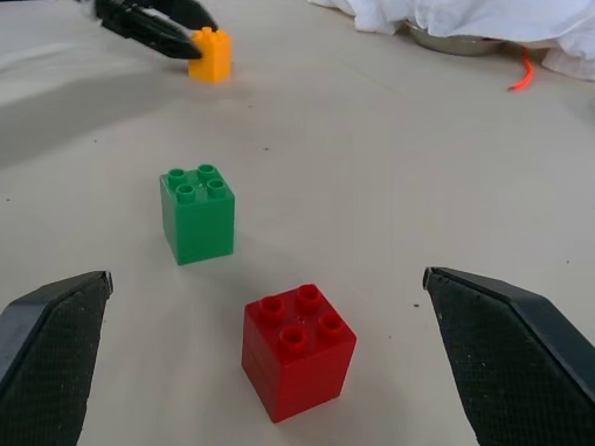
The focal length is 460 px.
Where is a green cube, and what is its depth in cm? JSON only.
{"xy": [198, 196], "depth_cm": 22.2}
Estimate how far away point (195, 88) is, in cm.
42.2
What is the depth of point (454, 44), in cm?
56.1
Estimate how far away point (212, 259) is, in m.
0.241
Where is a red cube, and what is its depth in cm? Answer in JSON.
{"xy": [298, 342], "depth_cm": 15.4}
